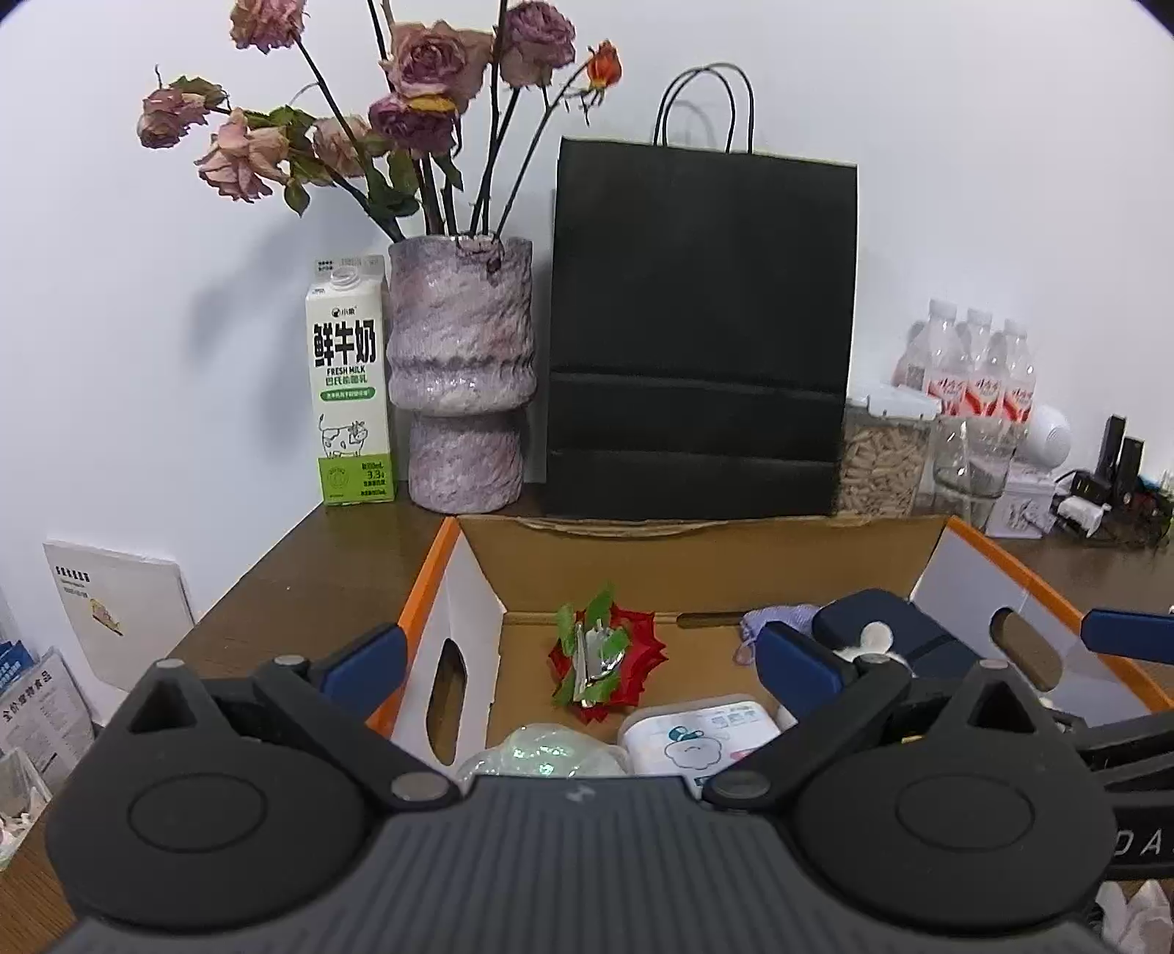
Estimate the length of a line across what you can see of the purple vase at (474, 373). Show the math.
Actual size ≈ 12.5 cm
Edges: (390, 376), (534, 371)
Size in pixels = √((534 - 390)² + (376 - 371)²) = 144 px
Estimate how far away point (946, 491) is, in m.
0.447
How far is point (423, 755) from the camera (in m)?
0.171
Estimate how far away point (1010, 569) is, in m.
0.254
